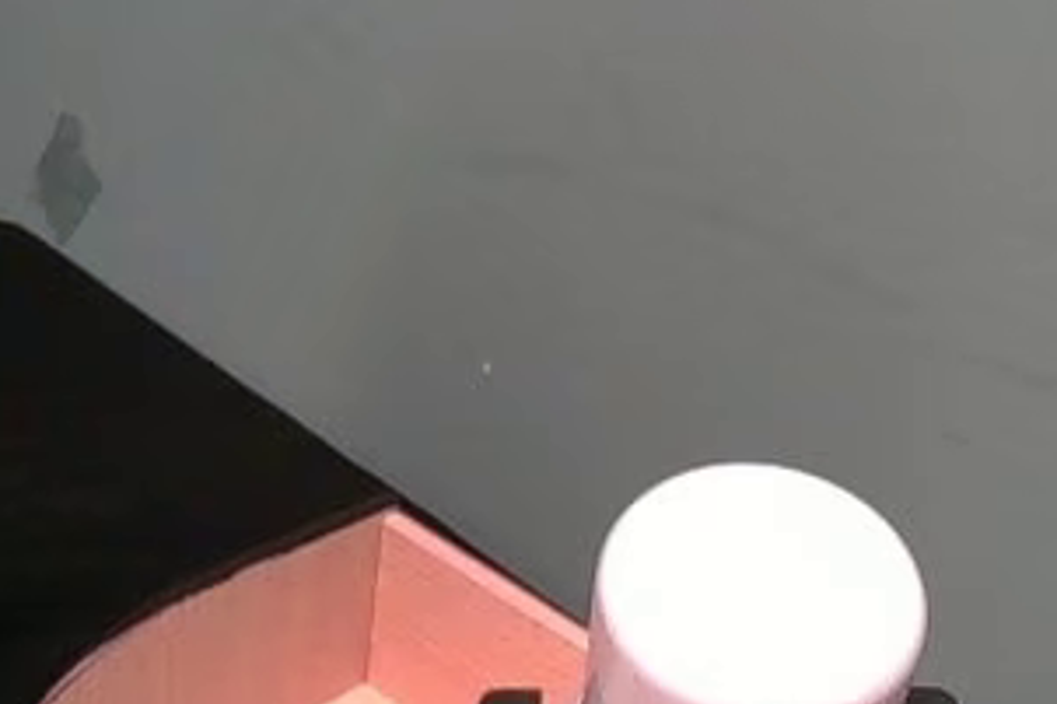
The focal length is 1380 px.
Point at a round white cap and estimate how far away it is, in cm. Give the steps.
Location: (757, 604)
Opposite edges: (593, 626), (906, 689)
Span in the image = sqrt((906 - 593)^2 + (689 - 626)^2) = 319 px
Actual span ≈ 3.1 cm
Distance from the camera = focal length * actual span / span in the image = 1380 * 3.1 / 319 = 13.4 cm
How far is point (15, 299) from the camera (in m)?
0.724
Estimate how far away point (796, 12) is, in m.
0.441
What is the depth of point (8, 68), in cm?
78.9
